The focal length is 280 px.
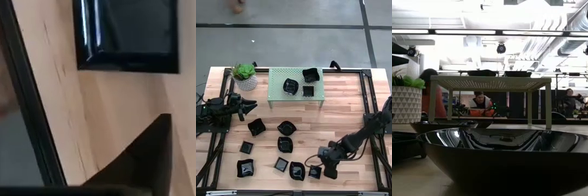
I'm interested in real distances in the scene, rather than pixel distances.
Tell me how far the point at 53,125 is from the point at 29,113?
0.074 ft

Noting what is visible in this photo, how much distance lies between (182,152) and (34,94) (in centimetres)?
11.2

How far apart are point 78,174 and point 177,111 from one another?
0.300 ft

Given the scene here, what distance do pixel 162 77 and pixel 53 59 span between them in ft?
0.26

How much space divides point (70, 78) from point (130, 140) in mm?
56

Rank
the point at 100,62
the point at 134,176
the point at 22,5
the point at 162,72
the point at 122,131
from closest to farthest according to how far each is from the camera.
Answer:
the point at 134,176 < the point at 162,72 < the point at 100,62 < the point at 122,131 < the point at 22,5

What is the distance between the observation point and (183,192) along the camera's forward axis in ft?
0.54

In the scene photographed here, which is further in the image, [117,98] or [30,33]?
[30,33]

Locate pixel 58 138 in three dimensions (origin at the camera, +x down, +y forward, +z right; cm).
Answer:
(2.8, 21.1, -2.6)

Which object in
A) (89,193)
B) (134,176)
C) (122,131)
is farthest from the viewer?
(122,131)

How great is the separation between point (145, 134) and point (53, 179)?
0.16 metres

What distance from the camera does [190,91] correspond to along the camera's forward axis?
0.15 meters

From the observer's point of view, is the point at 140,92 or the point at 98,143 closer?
the point at 140,92

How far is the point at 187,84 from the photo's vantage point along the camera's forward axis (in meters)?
0.15

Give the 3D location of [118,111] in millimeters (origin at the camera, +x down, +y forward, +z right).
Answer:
(8, 176, 13)

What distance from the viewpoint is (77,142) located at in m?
0.20

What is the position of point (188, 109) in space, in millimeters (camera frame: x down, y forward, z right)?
(7, 149, 50)

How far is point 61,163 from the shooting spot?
21.6cm

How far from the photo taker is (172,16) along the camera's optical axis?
0.443 feet

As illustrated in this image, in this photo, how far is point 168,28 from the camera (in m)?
0.14

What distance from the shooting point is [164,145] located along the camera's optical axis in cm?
7.6

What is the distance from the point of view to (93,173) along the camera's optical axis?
201 mm

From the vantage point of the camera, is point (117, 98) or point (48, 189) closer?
point (48, 189)
